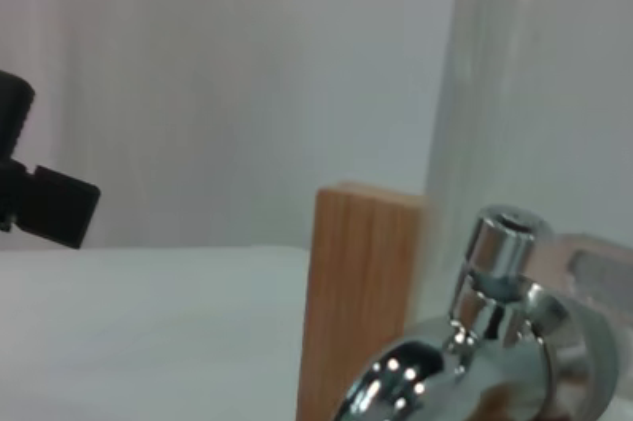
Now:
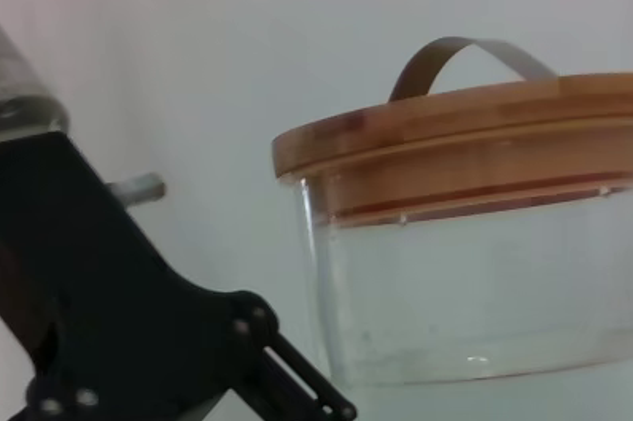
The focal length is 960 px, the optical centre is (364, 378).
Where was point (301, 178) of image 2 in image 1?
out of view
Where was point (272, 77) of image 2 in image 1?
out of view
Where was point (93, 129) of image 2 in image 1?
out of view
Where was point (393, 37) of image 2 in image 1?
out of view
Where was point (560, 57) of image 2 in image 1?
out of view
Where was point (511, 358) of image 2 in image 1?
out of view
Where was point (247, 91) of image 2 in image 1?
out of view
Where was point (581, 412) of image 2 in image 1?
out of view
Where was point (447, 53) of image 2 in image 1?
out of view
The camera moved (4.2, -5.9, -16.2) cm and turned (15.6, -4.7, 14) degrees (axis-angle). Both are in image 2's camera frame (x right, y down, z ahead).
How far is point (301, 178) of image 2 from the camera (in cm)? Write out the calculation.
Match in image 1: out of view, so can't triangulate
Depth by eye ≈ 34.7 cm
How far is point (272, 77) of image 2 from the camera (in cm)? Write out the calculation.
Match in image 1: out of view, so can't triangulate
Depth by eye ≈ 79.0 cm
